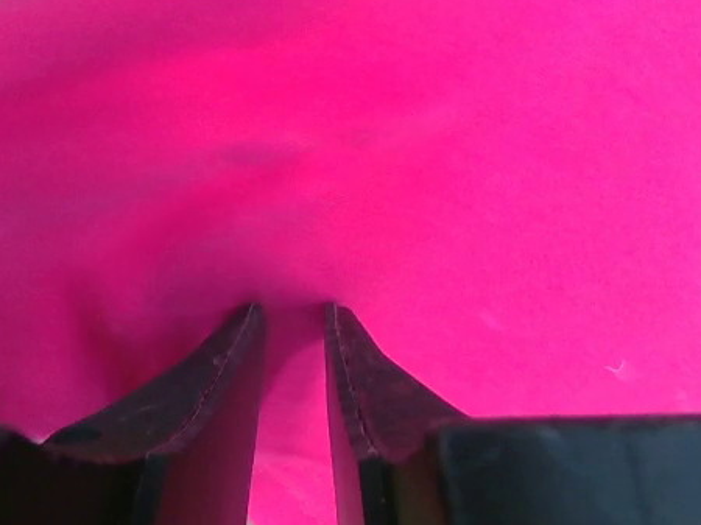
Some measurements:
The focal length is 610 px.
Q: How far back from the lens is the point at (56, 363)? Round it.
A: 14 cm.
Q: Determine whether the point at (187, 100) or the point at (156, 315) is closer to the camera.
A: The point at (187, 100).
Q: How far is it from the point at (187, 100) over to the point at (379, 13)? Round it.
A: 4 cm.
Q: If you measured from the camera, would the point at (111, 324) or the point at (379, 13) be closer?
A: The point at (379, 13).
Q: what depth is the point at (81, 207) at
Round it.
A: 13 cm.
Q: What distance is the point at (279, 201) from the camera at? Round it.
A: 14 cm.
